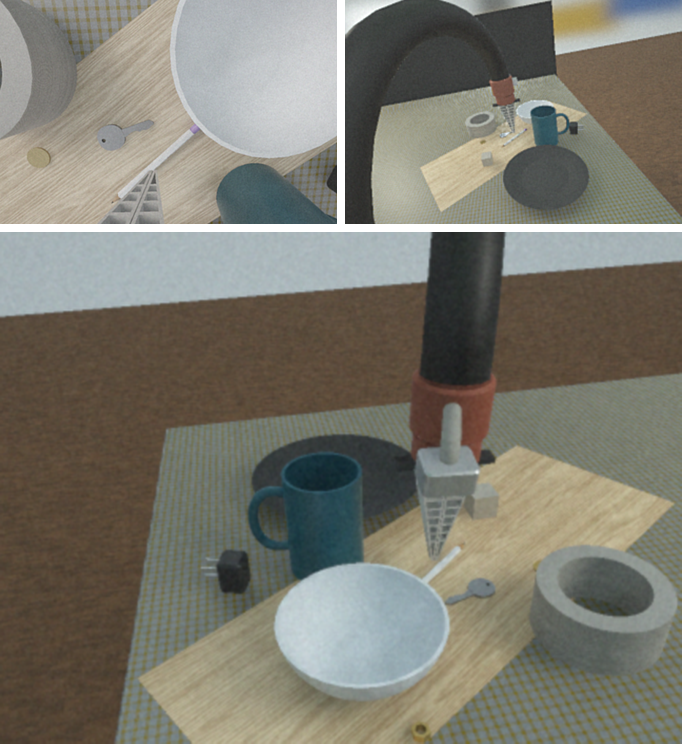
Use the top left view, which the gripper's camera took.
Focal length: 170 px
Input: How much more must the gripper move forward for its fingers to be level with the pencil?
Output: 2 cm
